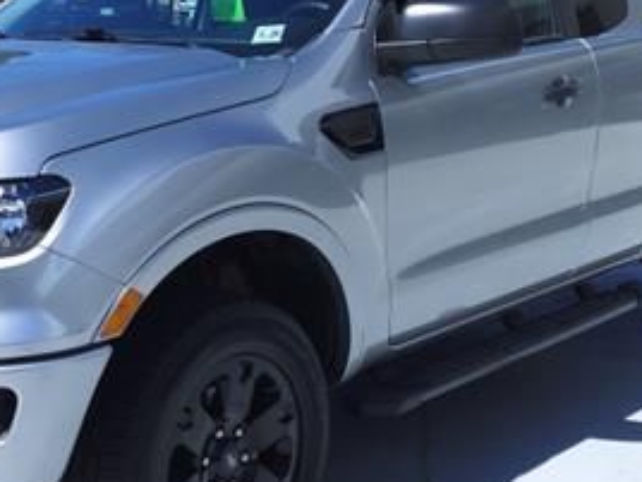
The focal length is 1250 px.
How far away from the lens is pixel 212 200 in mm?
2990

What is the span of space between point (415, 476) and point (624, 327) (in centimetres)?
211

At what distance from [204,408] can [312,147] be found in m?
0.74

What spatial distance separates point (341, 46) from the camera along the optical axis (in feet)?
11.4

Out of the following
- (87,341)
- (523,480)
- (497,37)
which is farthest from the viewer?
(523,480)

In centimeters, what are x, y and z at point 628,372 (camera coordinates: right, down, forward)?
(125, 54, 533)

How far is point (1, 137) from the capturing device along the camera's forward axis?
8.83ft

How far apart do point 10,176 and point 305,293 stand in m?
1.13

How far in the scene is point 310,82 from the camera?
11.0 feet

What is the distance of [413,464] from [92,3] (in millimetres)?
1902

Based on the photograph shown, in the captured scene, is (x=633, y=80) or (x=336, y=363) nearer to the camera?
(x=336, y=363)

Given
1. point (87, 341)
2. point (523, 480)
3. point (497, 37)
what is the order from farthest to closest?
1. point (523, 480)
2. point (497, 37)
3. point (87, 341)

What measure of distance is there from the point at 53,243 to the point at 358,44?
1.22 meters

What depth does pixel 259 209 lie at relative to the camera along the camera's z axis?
3.12m

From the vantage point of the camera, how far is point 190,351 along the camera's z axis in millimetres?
2947

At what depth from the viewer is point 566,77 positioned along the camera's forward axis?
429 cm

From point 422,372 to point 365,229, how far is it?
0.59 m

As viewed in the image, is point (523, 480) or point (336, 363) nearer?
point (336, 363)

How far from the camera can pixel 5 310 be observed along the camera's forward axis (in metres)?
2.61

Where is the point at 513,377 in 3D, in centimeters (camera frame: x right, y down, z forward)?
(78, 56, 526)

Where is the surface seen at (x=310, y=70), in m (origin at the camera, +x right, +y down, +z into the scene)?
(-0.03, -0.46, 3.37)

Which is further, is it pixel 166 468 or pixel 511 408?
pixel 511 408

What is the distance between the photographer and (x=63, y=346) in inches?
105
